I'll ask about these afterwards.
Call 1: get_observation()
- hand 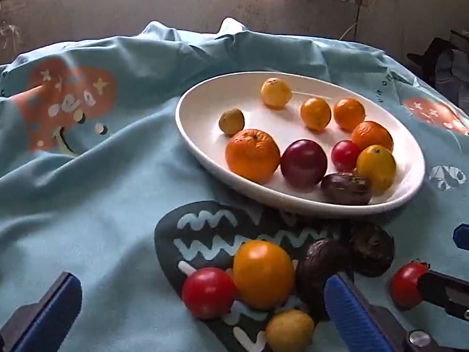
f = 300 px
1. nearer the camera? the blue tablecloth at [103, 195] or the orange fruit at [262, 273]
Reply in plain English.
Looking at the blue tablecloth at [103, 195] and the orange fruit at [262, 273], what sits nearer the lens is the orange fruit.
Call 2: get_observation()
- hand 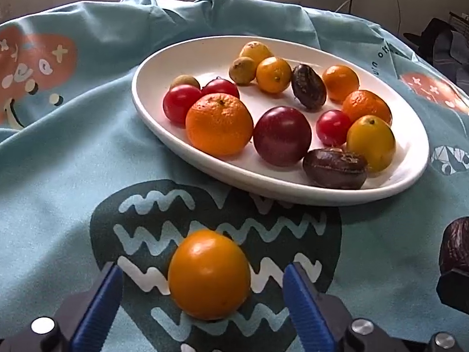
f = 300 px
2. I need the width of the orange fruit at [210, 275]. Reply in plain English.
Edge to edge, the orange fruit at [210, 275] spans 1.5 inches.
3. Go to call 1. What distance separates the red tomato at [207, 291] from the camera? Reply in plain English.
From where the picture was taken, the red tomato at [207, 291] is about 6.1 inches away.
